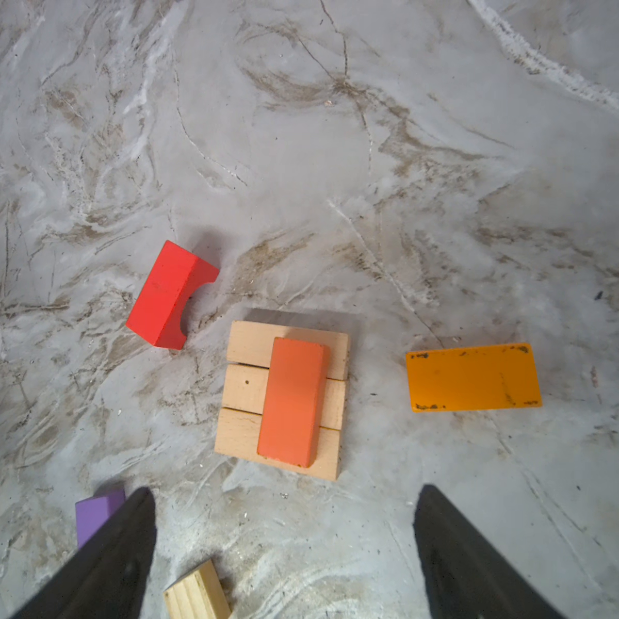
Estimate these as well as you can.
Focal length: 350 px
3D distance between the red arched block seen at 178,274 and the yellow block seen at 484,377 (cm) = 18
the yellow block seen at 484,377 distance to camera (cm) = 17
true width of the dark orange block seen at 298,362 (cm) = 3
the dark orange block seen at 298,362 camera range (cm) = 19
the red arched block seen at 178,274 distance from lens (cm) = 22
